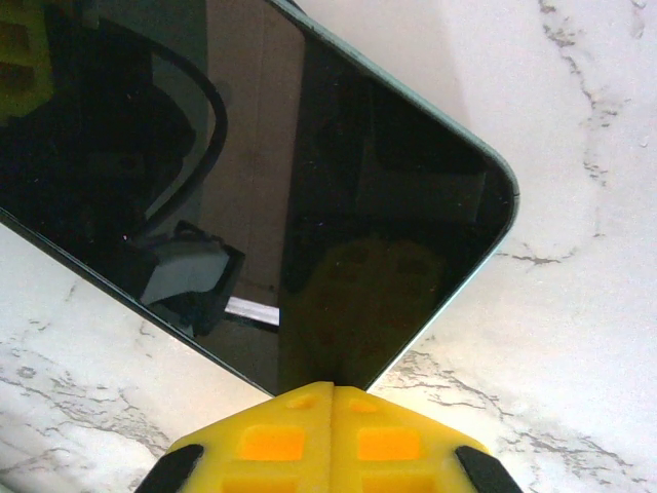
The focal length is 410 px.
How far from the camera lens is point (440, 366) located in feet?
0.334

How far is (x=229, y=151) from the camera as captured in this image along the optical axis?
0.259ft

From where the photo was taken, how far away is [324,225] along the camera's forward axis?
0.083 m

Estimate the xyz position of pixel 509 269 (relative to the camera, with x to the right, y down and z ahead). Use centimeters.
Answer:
(4.2, 0.5, 9.3)

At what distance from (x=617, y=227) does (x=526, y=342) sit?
0.108 feet

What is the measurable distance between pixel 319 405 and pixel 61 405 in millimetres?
86

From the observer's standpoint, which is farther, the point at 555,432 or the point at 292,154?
the point at 555,432

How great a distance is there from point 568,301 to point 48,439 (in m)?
0.150

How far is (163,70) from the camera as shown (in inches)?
2.95

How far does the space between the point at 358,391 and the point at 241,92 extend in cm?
6.4

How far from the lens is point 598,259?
0.091 m

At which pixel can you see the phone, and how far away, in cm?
[258, 176], 8.0 cm

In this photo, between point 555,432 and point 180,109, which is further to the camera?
point 555,432

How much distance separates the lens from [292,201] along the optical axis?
0.082m

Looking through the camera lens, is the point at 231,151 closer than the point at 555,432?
Yes

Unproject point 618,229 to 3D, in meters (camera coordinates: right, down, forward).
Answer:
(0.064, -0.004, 0.088)

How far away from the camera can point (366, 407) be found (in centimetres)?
7.9

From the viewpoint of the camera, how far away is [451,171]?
7.6 centimetres
